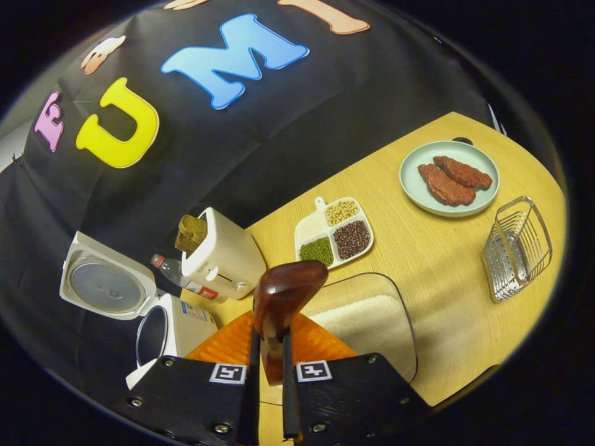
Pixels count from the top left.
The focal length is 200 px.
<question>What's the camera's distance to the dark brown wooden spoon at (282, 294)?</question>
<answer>Roughly 80 mm.</answer>
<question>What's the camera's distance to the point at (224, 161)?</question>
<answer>Roughly 528 mm.</answer>
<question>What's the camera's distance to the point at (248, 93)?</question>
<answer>Roughly 423 mm.</answer>
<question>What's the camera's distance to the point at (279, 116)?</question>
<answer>Roughly 476 mm.</answer>
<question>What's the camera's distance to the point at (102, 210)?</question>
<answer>Roughly 473 mm.</answer>
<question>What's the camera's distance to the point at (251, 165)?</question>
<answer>Roughly 551 mm.</answer>
